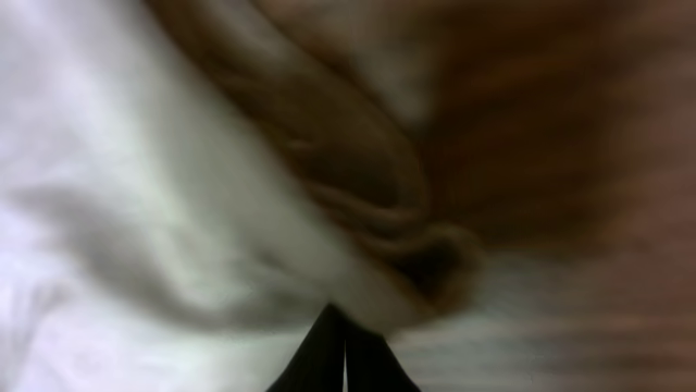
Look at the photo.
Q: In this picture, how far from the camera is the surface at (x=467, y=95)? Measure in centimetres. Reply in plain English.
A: The depth is 6.7cm.
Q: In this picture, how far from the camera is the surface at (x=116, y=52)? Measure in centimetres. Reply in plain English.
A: The depth is 8.6cm.
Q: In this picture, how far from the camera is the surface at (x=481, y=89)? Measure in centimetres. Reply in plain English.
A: The depth is 6.6cm.
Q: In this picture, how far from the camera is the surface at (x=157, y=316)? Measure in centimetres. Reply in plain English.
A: The depth is 11.8cm.
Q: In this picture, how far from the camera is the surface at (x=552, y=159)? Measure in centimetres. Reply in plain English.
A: The depth is 6.8cm.
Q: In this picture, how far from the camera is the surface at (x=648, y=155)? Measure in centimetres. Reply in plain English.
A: The depth is 6.5cm.
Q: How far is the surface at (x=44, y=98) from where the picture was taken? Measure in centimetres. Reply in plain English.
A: It's roughly 9.7cm from the lens.
